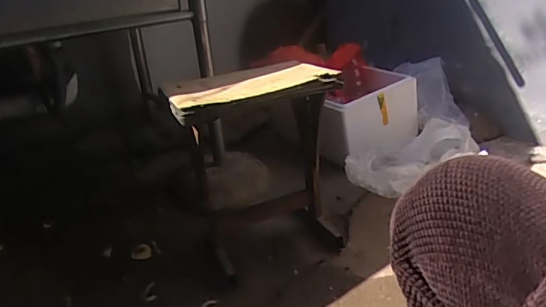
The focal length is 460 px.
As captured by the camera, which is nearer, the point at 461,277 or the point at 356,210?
the point at 461,277

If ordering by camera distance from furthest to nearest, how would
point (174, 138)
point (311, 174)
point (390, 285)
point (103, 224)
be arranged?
point (174, 138) → point (103, 224) → point (311, 174) → point (390, 285)

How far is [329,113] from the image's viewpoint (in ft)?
4.520

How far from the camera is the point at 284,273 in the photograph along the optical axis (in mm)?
1031

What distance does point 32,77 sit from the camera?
151.5 centimetres

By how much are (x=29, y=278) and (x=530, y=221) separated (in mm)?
1121

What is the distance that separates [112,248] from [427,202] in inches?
40.39

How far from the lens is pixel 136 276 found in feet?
3.569

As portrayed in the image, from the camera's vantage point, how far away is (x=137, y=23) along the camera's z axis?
1.304 m

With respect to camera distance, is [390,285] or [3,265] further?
[3,265]

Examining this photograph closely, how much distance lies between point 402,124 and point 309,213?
571mm

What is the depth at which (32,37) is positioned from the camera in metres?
1.098

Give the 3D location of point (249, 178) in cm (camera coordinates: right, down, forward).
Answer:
(-7.0, 7.5, 139.7)

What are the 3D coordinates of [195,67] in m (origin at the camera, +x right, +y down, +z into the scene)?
(-0.248, -0.277, 1.484)

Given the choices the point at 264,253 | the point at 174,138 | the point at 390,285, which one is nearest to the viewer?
the point at 390,285

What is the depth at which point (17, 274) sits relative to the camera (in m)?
1.114

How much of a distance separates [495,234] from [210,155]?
1199 mm

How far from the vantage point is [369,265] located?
3.355 ft

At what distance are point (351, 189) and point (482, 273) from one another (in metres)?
0.999

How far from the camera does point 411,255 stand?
37.6 cm

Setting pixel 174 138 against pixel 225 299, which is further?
pixel 174 138

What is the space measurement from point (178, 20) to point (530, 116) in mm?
1149

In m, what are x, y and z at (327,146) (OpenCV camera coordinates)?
(0.173, -0.024, 1.457)
